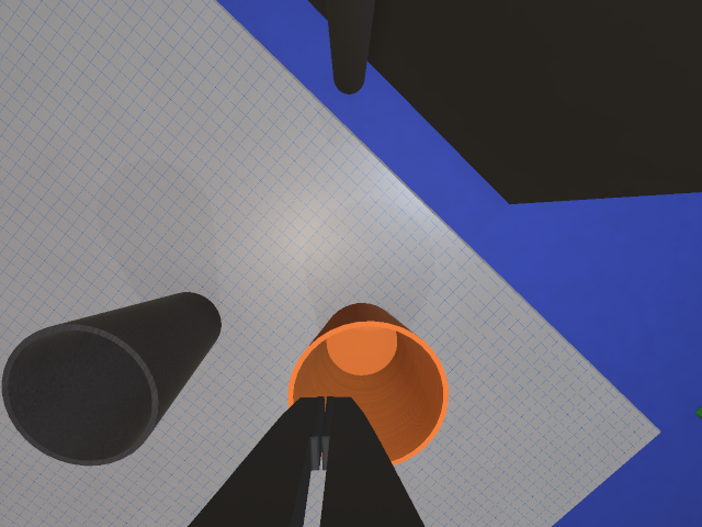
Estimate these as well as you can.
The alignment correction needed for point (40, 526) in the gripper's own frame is 27.3 cm to the left and 20.7 cm down.
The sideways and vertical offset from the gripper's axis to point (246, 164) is 7.0 cm to the left and 11.1 cm up.
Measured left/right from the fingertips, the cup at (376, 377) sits 3.0 cm to the right.
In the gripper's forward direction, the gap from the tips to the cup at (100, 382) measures 7.9 cm.
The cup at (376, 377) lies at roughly 25.3 cm from the camera.
